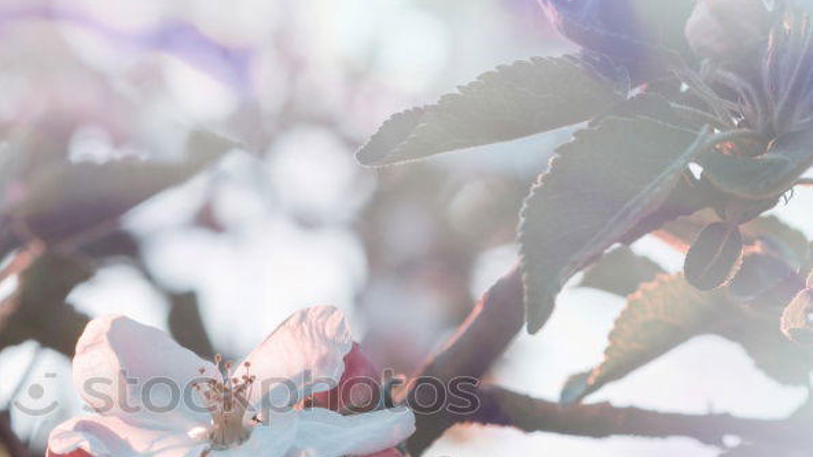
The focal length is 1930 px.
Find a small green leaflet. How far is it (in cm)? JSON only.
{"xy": [493, 110], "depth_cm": 20.8}
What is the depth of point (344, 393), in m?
0.22
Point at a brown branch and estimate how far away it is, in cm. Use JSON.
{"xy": [640, 422], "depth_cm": 24.3}
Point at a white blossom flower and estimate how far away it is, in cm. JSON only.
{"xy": [217, 405], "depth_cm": 22.7}
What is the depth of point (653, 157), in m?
0.20
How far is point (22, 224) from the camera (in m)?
0.30
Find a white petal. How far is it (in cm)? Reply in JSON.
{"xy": [128, 446], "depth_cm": 20.8}
